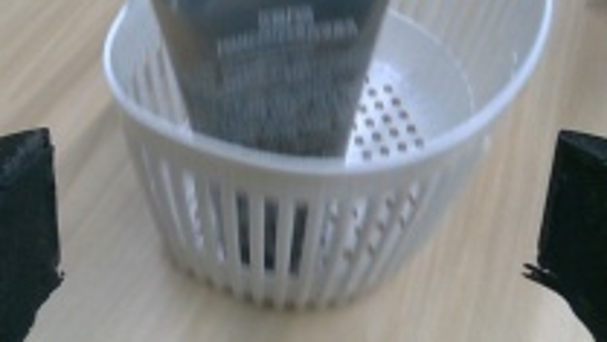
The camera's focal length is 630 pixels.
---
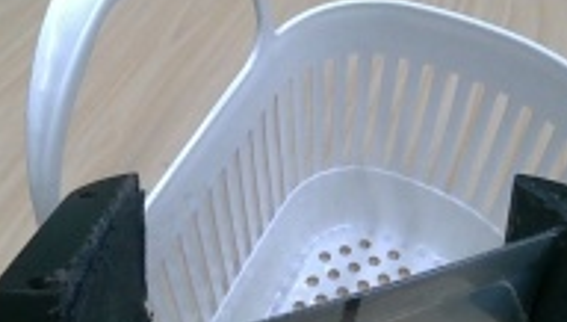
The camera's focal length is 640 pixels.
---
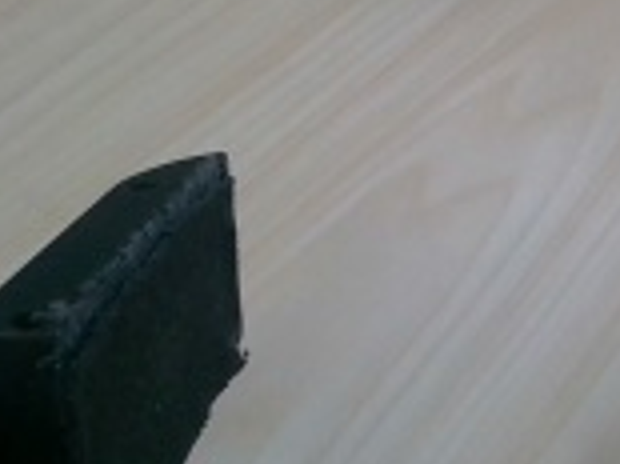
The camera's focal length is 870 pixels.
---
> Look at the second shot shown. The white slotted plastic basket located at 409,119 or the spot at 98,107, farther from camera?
the spot at 98,107
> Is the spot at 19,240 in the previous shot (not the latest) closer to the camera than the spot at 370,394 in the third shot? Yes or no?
no
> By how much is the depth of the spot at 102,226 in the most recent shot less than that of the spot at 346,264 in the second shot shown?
15.9 cm
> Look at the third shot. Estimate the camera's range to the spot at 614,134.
~22.3 cm
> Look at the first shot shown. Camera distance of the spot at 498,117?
~17.4 cm
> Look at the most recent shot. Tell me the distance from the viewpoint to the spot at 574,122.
~22.7 cm
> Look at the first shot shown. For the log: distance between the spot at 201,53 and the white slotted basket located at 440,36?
~15.8 cm
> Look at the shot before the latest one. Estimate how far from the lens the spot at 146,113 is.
~30.6 cm
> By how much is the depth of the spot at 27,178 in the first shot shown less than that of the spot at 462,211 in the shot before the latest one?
14.5 cm
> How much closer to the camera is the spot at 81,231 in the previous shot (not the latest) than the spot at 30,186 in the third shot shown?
16.7 cm
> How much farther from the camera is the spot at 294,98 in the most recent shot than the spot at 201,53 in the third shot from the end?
10.2 cm
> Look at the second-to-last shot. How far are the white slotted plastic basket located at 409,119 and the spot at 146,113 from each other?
~14.0 cm
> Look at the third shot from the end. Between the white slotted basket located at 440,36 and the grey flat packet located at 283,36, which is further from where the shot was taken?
the white slotted basket
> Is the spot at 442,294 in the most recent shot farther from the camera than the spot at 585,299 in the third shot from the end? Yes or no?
yes
